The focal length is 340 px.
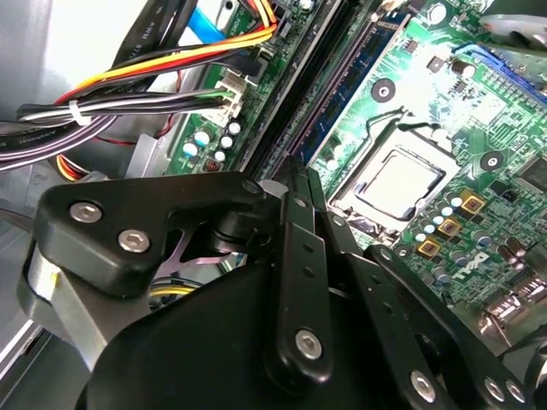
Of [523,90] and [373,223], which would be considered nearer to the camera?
[523,90]

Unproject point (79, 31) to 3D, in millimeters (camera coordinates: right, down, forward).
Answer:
(-102, -91, 177)

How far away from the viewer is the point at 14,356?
156mm

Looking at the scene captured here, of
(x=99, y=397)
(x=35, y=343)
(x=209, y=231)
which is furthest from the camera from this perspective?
(x=35, y=343)

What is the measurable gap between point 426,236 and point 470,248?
0.034 metres

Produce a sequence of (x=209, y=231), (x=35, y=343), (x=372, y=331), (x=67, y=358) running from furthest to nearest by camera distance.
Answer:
(x=67, y=358), (x=35, y=343), (x=209, y=231), (x=372, y=331)

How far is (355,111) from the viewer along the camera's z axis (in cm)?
17.5

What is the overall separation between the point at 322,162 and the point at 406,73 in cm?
6.2

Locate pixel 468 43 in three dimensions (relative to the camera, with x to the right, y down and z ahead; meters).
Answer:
(0.089, -0.072, 0.151)

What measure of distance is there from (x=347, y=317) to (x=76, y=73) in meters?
0.194

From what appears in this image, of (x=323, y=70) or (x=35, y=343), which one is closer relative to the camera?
(x=323, y=70)

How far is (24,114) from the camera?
12.5cm

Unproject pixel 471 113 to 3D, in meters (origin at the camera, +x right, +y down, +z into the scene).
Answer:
(0.102, -0.046, 0.172)

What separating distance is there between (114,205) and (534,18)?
132 millimetres

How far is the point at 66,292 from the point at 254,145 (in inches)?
4.50

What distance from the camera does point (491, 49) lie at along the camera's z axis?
14.1 cm

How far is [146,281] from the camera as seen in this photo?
2.84 inches

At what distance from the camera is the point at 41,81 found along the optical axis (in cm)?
19.1

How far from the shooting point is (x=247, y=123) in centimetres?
17.3

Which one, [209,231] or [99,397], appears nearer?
[99,397]

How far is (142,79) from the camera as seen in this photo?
0.410 feet

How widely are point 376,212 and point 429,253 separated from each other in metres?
0.046

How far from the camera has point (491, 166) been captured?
18.6cm
